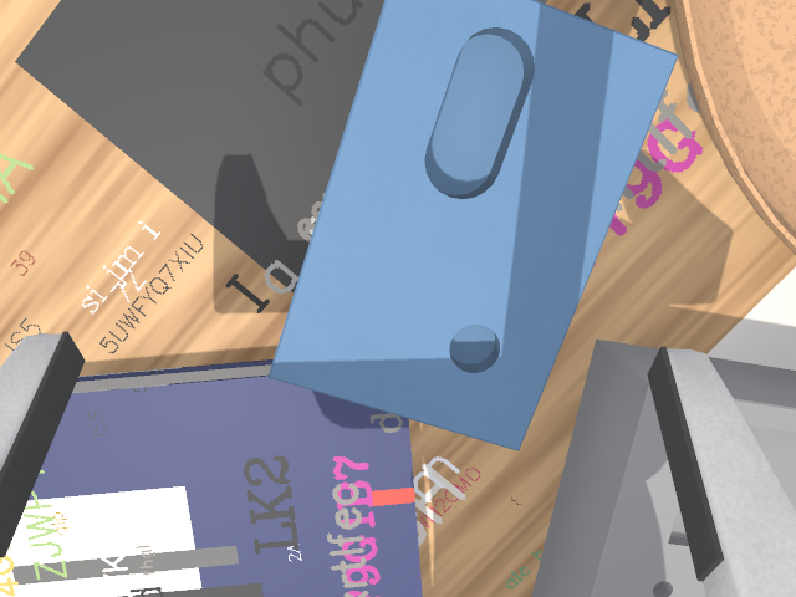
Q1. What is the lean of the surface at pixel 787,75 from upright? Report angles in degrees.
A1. 90°

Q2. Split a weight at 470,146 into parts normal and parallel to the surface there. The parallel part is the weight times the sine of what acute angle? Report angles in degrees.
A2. 0°

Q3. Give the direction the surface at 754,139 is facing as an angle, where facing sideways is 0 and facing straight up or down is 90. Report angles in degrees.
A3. 64°

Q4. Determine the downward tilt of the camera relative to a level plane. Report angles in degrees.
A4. 76°

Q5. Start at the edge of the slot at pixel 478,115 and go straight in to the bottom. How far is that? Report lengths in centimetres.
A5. 1.0 cm

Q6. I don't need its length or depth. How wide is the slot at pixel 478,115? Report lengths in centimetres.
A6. 1.6 cm

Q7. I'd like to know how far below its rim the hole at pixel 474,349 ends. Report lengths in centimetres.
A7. 0.6 cm

